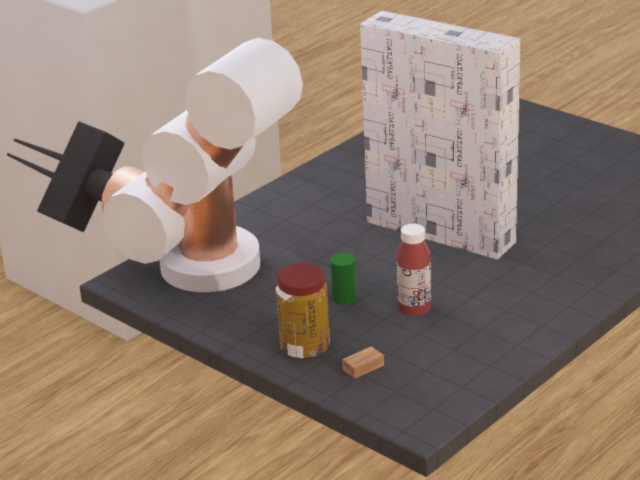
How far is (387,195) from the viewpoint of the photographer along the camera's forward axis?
2.17 metres

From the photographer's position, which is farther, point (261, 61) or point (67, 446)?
point (67, 446)

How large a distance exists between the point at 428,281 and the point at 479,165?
189 mm

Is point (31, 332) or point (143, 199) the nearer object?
point (143, 199)

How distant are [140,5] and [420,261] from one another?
4.246 ft

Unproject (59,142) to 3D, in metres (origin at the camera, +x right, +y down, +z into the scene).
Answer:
(-0.554, -0.207, 3.178)

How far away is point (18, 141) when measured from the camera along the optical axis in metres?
2.21

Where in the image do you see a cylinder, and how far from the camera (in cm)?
(343, 278), 200.4 cm

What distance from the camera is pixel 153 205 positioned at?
2.01m

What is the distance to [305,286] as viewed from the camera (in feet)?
6.11

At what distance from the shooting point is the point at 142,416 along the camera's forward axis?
3.08 m

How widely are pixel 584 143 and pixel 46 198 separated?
866 mm

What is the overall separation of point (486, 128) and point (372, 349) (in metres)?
0.35

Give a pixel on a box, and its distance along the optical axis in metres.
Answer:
(441,130), 2.062 metres

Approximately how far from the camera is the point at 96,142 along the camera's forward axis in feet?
6.97

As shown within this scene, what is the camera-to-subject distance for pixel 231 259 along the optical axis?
81.67 inches

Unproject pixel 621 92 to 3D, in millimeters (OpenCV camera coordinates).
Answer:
(874, -427, 4329)

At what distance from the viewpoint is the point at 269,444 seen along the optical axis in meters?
2.98

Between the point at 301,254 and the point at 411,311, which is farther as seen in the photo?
the point at 301,254
